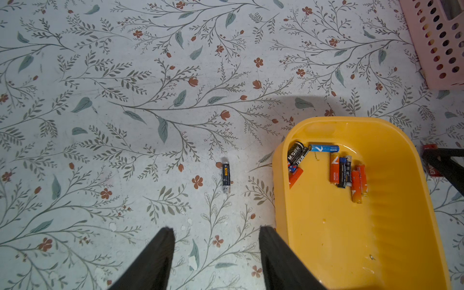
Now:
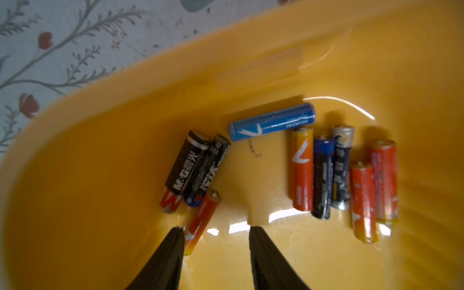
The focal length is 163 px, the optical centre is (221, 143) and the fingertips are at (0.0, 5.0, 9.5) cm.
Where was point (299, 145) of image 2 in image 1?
[335, 157]
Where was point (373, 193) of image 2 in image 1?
[358, 181]
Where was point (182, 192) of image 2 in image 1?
[290, 161]
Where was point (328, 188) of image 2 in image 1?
[344, 174]
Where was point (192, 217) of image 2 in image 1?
[290, 174]
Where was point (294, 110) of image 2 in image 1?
[332, 145]
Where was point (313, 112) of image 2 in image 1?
[338, 148]
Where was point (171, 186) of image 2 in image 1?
[287, 157]
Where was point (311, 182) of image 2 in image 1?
[338, 171]
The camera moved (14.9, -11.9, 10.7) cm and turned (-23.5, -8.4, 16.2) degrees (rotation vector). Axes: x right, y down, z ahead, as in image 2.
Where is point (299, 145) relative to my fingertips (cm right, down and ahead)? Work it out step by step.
Same point in image 1: (335, 157)
Lens distortion: small
With the camera's turn undone = (335, 157) rotated by (23.5, 8.4, -16.2) degrees = (378, 40)
Disparity in y = 40 - 145 = -105 px
Pixels from centre = 40 - 143 = -103 px
Depth = (focal length × move down - pixels from centre × move ahead) / disparity = (163 × (-11.9) - (-103) × 10.7) / (-105) = (-1939.7 - (-1102.1)) / (-105) = -837.6 / (-105) = 8.0 cm
Right of the camera = (x - centre x) × depth / focal length = (299 - 221) × 8.0 / 163 = 3.8 cm
Down from the camera = (y - centre y) × depth / focal length = (145 - 143) × 8.0 / 163 = 0.1 cm
From the fingertips = (right, down, depth) - fingertips = (3.8, 0.1, 8.0) - (0.0, 5.0, 9.5) = (3.8, -4.9, -1.5) cm
Between the fingers? no
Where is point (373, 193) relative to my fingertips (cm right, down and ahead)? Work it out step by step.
Same point in image 1: (358, 181)
Lens distortion: small
With the camera's turn undone = (358, 181) rotated by (23.5, 8.4, -16.2) degrees = (408, 62)
Disparity in y = 62 - 193 = -131 px
Pixels from centre = 62 - 143 = -81 px
Depth = (focal length × move down - pixels from centre × move ahead) / disparity = (163 × (-11.9) - (-81) × 10.7) / (-131) = (-1939.7 - (-866.7)) / (-131) = -1073 / (-131) = 8.2 cm
Right of the camera = (x - centre x) × depth / focal length = (373 - 221) × 8.2 / 163 = 7.6 cm
Down from the camera = (y - centre y) × depth / focal length = (193 - 143) × 8.2 / 163 = 2.5 cm
From the fingertips = (right, down, depth) - fingertips = (7.6, 2.5, 8.2) - (0.0, 5.0, 9.5) = (7.6, -2.5, -1.3) cm
Between the fingers? no
